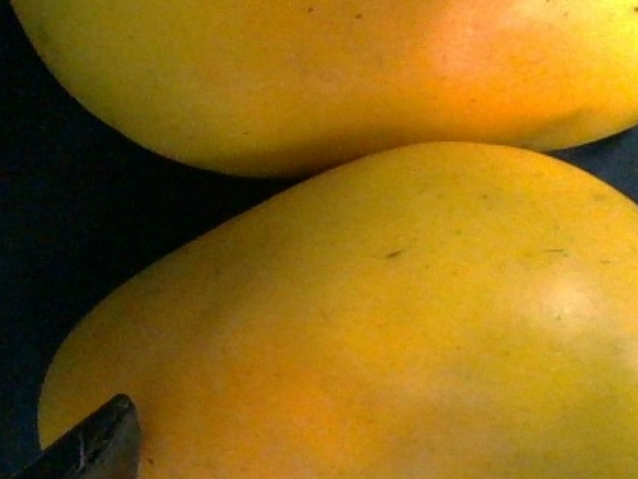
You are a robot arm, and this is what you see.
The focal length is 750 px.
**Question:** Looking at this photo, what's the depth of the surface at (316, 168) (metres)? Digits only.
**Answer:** 0.120

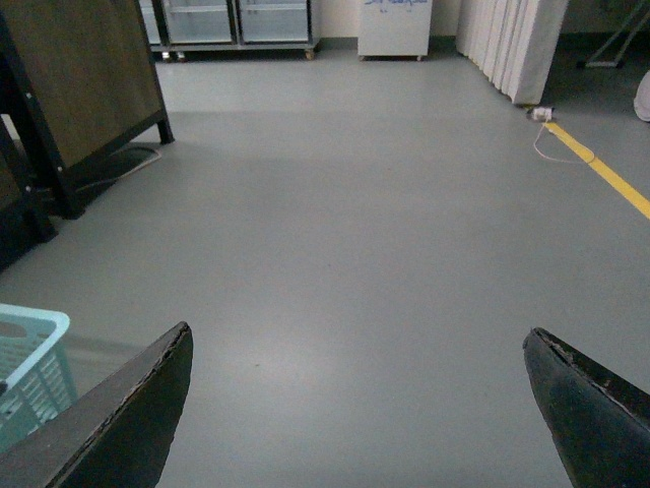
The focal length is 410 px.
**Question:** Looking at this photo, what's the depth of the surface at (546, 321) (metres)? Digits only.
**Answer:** 0.832

